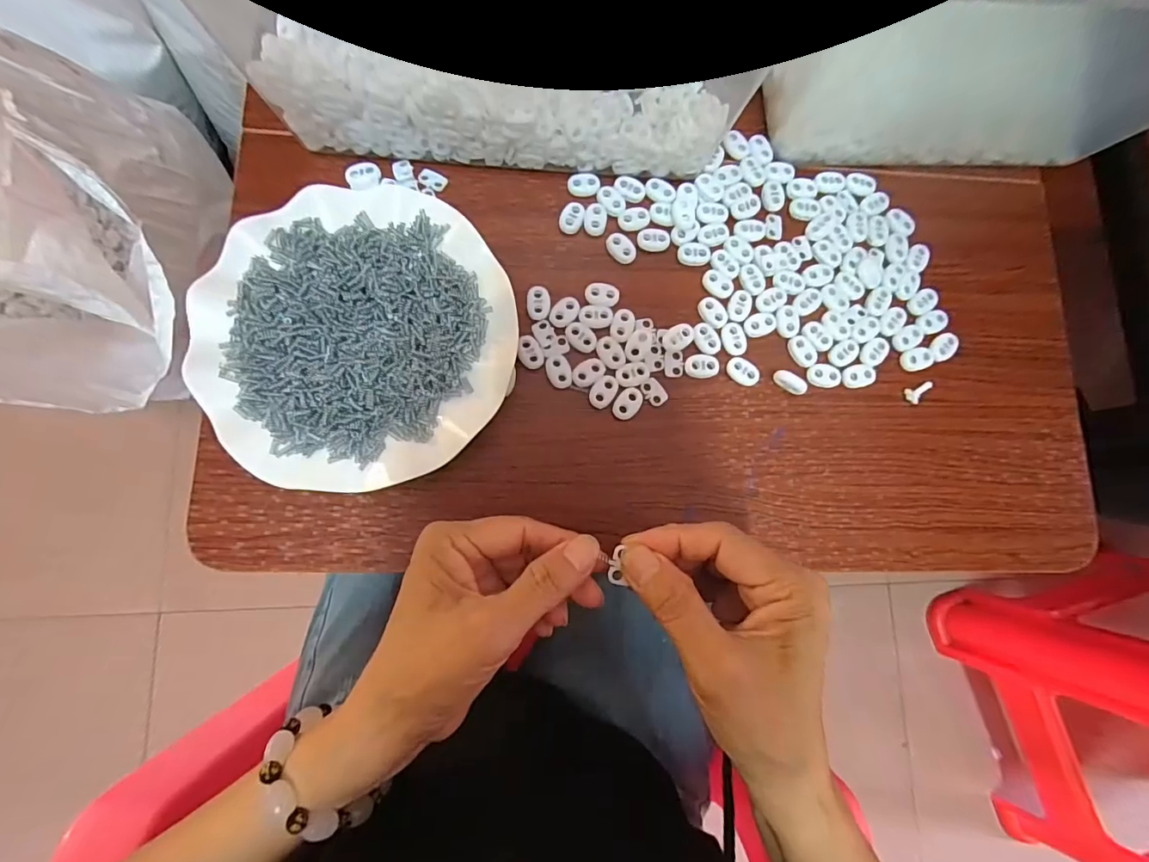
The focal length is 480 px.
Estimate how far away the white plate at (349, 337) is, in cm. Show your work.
Opposite edges: (190, 337), (519, 337)
Real size ~ 19.9 cm
Size in pixels = 519 - 190 = 329 px
Depth = focal length * real size / size in pixels = 480 * 19.9 / 329 = 29.0 cm
